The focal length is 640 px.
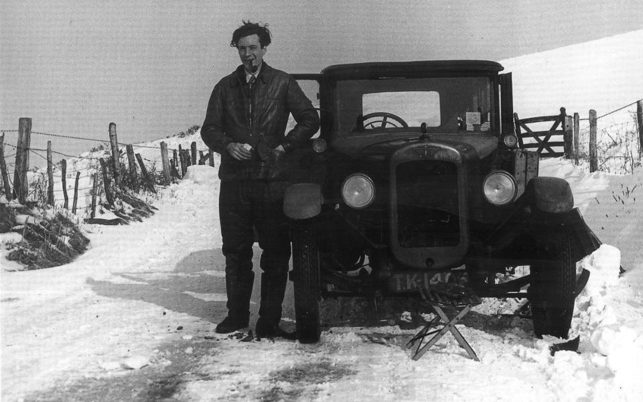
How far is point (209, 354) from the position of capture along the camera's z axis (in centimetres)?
410

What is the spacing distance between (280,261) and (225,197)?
25.5 inches

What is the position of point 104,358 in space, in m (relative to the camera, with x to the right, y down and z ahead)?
(-1.34, 0.97, 3.92)

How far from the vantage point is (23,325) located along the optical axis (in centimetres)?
488

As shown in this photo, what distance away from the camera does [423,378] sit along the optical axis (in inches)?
139

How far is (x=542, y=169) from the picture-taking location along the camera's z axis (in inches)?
626

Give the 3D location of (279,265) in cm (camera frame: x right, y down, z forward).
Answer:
(-32, 49, 484)

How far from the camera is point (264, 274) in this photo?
4910 millimetres

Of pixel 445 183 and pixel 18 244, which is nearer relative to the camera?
pixel 445 183

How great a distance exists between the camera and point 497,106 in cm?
541

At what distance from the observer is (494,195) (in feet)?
14.1

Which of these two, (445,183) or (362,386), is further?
(445,183)

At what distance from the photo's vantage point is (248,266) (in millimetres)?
5016

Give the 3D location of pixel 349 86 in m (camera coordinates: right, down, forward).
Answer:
(0.24, -0.98, 5.45)

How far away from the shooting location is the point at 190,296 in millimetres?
6270

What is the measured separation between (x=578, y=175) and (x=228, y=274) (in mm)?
10516

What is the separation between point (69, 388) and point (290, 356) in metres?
1.34

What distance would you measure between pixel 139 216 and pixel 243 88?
8.54 metres

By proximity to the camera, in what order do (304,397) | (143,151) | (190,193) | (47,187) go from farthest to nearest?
(143,151)
(190,193)
(47,187)
(304,397)

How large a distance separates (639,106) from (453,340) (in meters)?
12.4

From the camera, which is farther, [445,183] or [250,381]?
[445,183]

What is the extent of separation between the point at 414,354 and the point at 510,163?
81.1 inches

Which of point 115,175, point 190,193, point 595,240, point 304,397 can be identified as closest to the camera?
point 304,397
